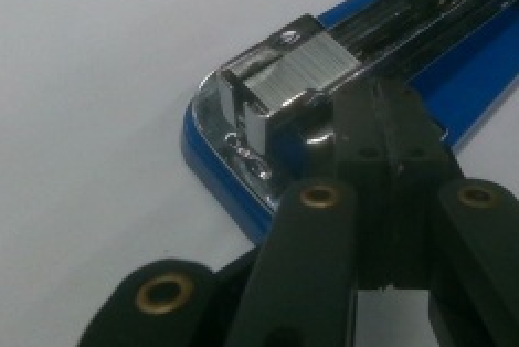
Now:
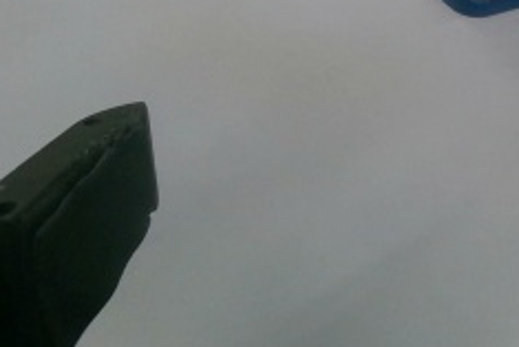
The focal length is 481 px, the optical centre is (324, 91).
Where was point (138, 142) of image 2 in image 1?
on the gripper
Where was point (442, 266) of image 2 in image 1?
out of view
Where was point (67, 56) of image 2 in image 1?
out of view
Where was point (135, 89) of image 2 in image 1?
out of view
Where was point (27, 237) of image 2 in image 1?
on the gripper
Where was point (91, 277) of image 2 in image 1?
on the gripper
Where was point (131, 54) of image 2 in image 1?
out of view
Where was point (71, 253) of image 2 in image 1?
on the gripper
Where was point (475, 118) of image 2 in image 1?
out of view
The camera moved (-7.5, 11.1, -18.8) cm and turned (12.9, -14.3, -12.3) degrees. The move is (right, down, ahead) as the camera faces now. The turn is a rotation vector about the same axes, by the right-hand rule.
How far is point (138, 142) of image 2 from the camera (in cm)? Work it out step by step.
In image 1: it moves with the camera, so can't triangulate
Estimated depth ≈ 8.4 cm
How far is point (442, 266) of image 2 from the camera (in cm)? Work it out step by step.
In image 1: out of view, so can't triangulate
Estimated depth ≈ 16.8 cm
